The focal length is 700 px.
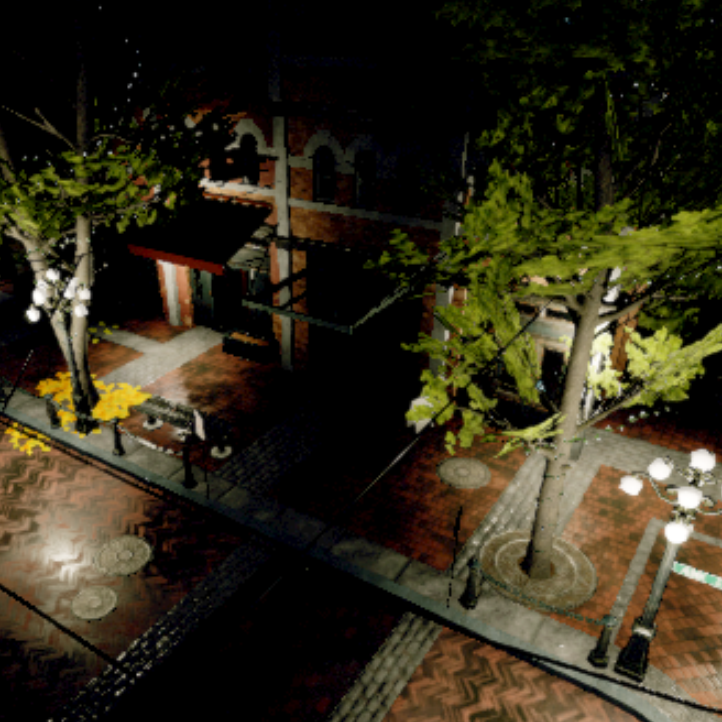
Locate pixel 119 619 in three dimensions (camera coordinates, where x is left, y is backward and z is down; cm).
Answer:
(381, -1045, 409)

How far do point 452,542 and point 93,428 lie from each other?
8115mm

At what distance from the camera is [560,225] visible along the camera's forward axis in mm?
7498

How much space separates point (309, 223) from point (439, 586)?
27.6 feet

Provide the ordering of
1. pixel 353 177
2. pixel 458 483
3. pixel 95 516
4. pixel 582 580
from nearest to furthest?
1. pixel 582 580
2. pixel 95 516
3. pixel 458 483
4. pixel 353 177

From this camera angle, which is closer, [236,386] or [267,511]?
[267,511]

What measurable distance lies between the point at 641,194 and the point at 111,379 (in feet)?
41.5

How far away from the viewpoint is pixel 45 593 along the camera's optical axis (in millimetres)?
10852

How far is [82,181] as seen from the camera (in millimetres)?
13333

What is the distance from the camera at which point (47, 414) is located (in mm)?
15469

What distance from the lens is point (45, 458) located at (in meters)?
14.2

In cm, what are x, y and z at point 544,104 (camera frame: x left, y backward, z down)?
(-173, -732, -244)

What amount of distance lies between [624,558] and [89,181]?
38.7 ft

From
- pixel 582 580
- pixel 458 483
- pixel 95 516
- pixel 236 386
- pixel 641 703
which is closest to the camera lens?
pixel 641 703

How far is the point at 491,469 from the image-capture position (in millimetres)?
14163

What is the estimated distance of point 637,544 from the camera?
12.4m

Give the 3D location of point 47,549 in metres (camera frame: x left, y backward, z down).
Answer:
(5.60, -11.77, 3.36)

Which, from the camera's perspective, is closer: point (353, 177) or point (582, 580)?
point (582, 580)

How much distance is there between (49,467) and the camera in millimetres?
13916

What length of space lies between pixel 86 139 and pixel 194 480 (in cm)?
669

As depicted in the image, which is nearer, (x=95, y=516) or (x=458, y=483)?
(x=95, y=516)

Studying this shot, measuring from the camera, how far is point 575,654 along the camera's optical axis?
33.4ft

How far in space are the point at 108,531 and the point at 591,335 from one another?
8.71 meters
